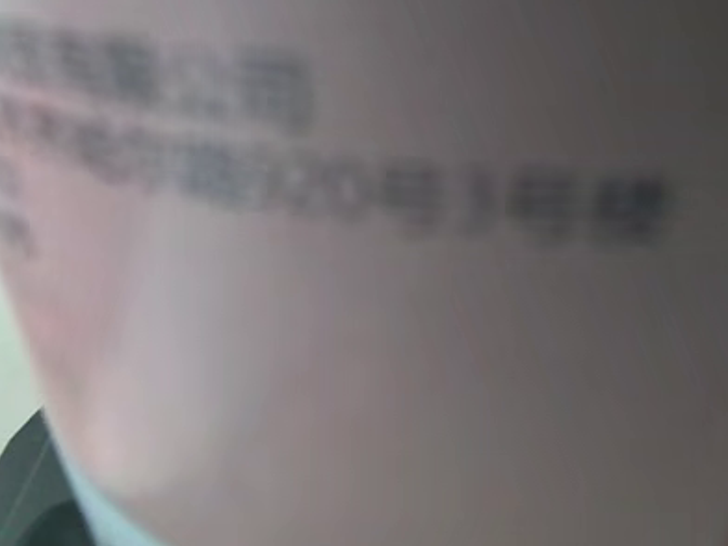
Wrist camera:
**Give an estimate of the distance between pixel (171, 25) and pixel (649, 480). Give it in cm. Return JSON.**
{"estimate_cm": 9.4}

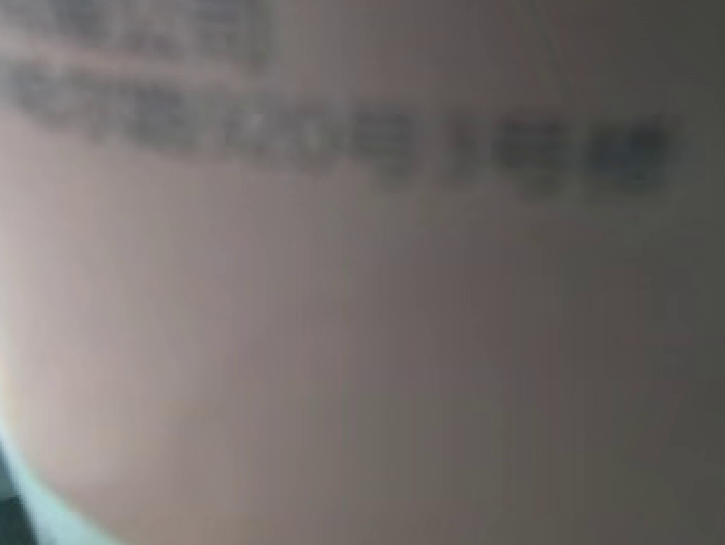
**Give an estimate of the distance between pixel (618, 390) and pixel (146, 318). Give it in cm. Return JSON.**
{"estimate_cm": 2.7}

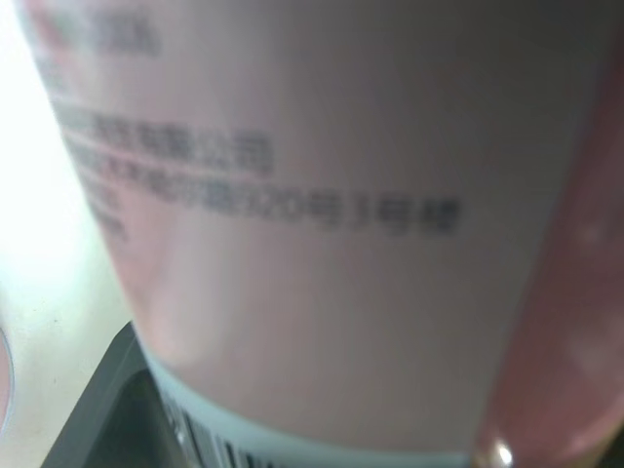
**Give an estimate of the distance between pixel (356, 323) and pixel (70, 378). Give it in cm. Return JSON.**
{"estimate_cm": 10.5}

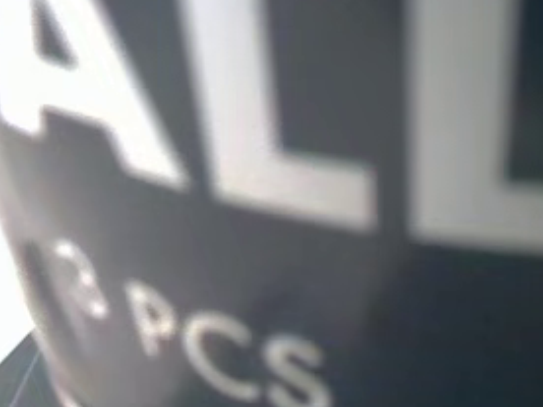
**Give an estimate of the distance between pixel (227, 276) and pixel (140, 199). Give it in cm. Return JSON.**
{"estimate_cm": 1.0}

